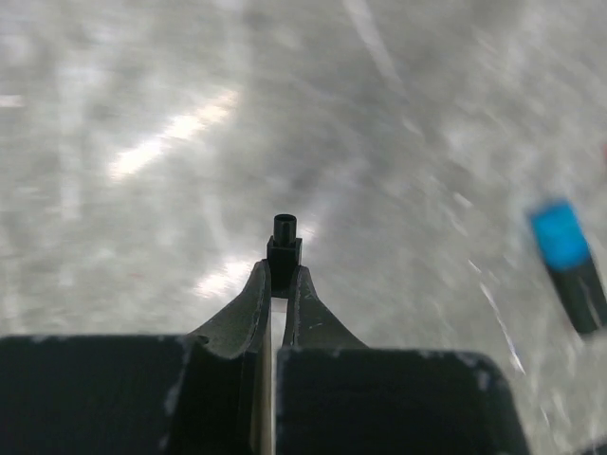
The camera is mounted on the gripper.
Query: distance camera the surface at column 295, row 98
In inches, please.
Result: 7.8 inches
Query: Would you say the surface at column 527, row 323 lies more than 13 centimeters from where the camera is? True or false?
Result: True
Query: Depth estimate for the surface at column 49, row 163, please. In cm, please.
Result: 20.0 centimeters
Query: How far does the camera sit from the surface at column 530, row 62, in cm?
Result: 20.3 centimeters
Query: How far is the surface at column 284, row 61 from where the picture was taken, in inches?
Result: 7.6 inches
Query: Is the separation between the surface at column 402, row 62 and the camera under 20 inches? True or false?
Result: True
